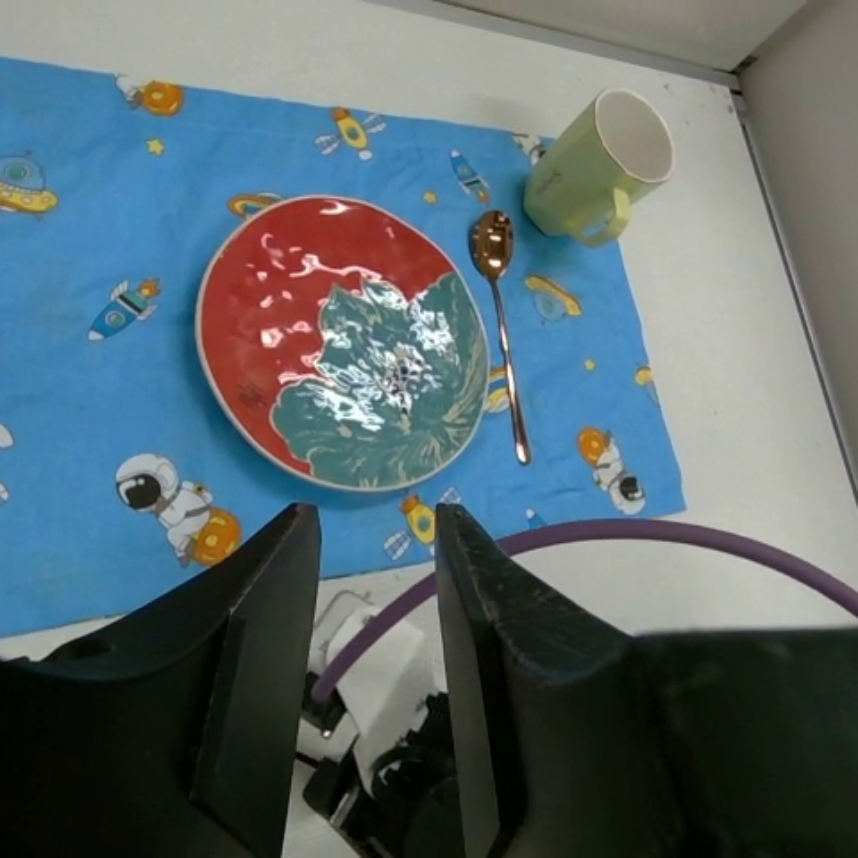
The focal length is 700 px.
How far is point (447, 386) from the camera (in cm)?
51.5
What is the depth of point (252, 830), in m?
0.089
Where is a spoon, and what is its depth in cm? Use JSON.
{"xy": [492, 236], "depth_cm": 57.4}
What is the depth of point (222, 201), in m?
0.486
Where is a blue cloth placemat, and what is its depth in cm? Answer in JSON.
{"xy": [83, 195], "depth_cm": 44.4}
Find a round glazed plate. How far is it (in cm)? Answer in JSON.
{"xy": [342, 338], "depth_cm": 49.3}
